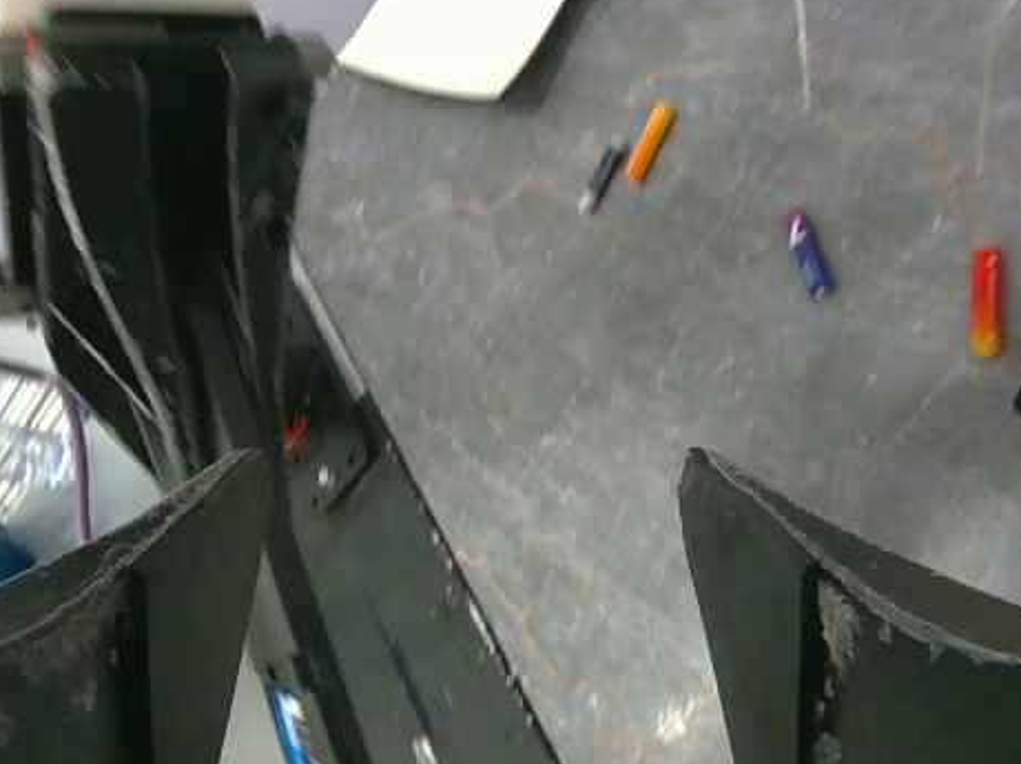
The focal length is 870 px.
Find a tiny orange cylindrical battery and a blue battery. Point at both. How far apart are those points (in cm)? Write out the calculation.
Tiny orange cylindrical battery: pixel (986, 273), depth: about 32.5 cm
Blue battery: pixel (805, 244), depth: about 37.9 cm
Offset in the image plane: about 5.2 cm
Depth offset = 37.9 - 32.5 = 5.4 cm
Distance = sqrt(offset in the image plane^2 + depth offset^2) = sqrt(5.2^2 + 5.4^2) = 7.5 cm
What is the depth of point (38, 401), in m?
0.927
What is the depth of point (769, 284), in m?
0.395
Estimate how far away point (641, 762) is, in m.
0.369
